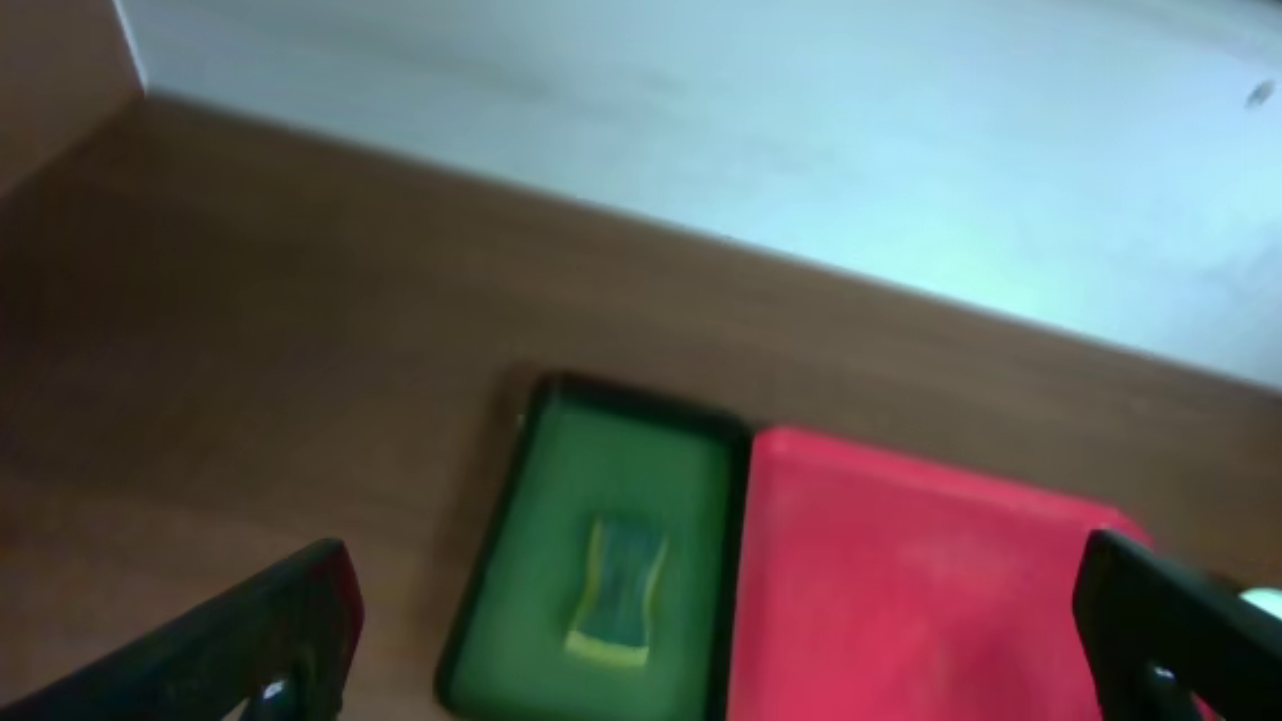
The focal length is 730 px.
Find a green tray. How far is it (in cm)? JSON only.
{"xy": [627, 451], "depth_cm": 61.8}
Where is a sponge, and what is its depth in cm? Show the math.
Position in the image: (609, 638)
Edges: (604, 664), (629, 517)
Apparent span = √((629 - 604)² + (664 - 517)²) = 149 px
True span ≈ 10.6 cm
Depth = focal length × true span / apparent span = 730 × 10.6 / 149 = 51.9 cm
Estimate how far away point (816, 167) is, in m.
0.746
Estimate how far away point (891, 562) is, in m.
0.619
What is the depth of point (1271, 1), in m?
0.591
